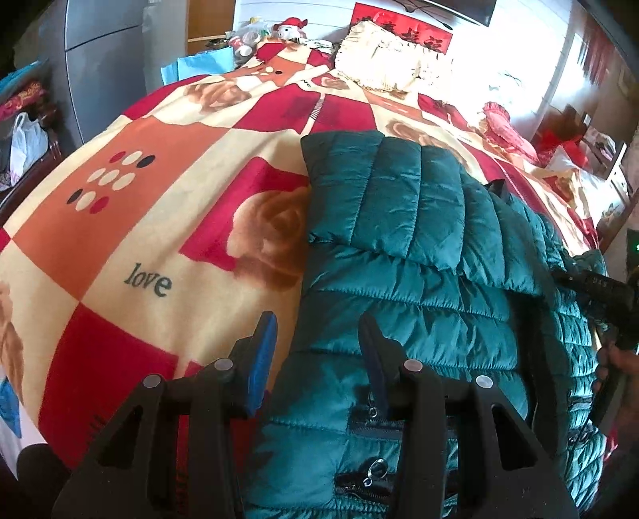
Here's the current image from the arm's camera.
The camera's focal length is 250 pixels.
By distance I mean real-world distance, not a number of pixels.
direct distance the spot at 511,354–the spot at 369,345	0.16 metres
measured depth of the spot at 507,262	0.19 metres
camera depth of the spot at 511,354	0.15 metres
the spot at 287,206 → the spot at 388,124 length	0.38 metres
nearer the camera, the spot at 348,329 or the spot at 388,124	the spot at 348,329
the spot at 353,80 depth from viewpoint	0.77 metres
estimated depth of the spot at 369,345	0.09 metres
